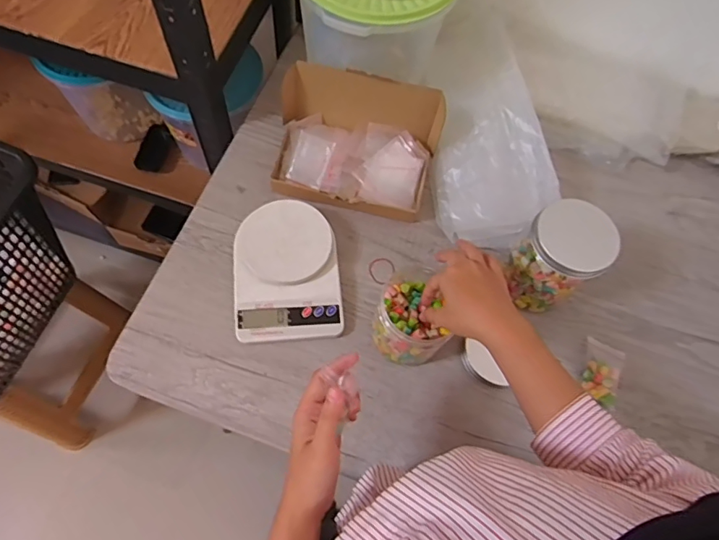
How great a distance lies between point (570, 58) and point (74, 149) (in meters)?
0.951

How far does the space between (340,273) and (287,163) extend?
18.5cm

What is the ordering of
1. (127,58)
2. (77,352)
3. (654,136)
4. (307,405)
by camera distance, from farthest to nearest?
(77,352)
(654,136)
(127,58)
(307,405)

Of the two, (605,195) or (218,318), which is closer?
(218,318)

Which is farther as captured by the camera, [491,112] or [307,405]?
[491,112]

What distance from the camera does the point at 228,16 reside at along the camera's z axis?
0.696 meters

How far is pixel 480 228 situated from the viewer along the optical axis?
2.181 feet

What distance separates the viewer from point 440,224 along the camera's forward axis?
68.2 centimetres

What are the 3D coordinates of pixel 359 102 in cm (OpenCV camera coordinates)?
(-0.1, -23.4, 69.2)

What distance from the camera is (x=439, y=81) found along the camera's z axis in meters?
0.737

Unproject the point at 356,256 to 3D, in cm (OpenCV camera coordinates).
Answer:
(-0.4, -1.8, 64.9)

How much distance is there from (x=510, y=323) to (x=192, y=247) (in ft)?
1.347

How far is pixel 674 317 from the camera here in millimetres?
651

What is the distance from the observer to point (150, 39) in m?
0.666

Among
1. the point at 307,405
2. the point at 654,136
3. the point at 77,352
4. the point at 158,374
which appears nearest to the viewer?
the point at 307,405

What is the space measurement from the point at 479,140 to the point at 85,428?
119.8 centimetres

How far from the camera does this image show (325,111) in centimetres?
71.1

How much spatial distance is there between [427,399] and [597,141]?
45.0 centimetres

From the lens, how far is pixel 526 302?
24.42 inches

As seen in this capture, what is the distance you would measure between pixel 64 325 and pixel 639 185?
4.727ft

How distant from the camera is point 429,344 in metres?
0.541

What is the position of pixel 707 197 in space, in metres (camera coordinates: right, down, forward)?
(0.490, -0.101, 0.722)

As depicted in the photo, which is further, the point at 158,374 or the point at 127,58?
the point at 127,58
